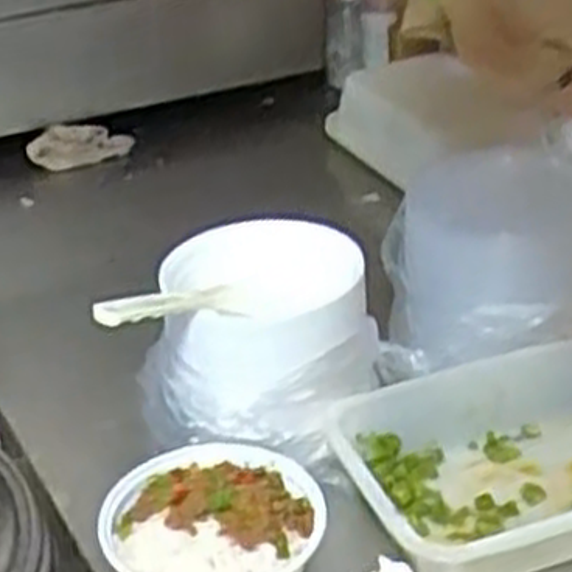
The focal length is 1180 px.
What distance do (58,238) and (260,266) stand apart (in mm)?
610

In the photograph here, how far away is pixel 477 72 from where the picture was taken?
1512mm

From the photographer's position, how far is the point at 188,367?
3.243ft

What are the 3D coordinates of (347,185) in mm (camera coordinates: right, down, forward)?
(83, -136, 1610)

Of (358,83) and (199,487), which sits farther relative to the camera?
(358,83)

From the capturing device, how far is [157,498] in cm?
91.5

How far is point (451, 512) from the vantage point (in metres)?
0.95

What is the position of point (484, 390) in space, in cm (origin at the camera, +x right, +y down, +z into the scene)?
(17.2, 9.1, 102.3)

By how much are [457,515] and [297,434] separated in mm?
145

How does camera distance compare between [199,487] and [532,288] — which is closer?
[199,487]

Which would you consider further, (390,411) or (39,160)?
(39,160)

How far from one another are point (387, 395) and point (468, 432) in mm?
83

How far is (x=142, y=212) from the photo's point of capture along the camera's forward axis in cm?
156.9

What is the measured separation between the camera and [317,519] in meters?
0.89

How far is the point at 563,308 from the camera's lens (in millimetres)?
1033

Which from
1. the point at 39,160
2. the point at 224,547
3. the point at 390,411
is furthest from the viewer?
the point at 39,160

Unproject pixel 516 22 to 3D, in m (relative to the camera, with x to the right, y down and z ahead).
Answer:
(0.278, -0.317, 1.439)

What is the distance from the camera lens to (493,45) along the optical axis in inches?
58.54

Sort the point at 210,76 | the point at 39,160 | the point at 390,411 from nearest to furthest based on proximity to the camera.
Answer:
the point at 390,411 → the point at 39,160 → the point at 210,76

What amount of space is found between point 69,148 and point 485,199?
691mm

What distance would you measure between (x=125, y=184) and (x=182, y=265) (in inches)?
24.02

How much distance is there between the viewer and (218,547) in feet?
2.83

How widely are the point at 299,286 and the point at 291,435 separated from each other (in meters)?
0.12
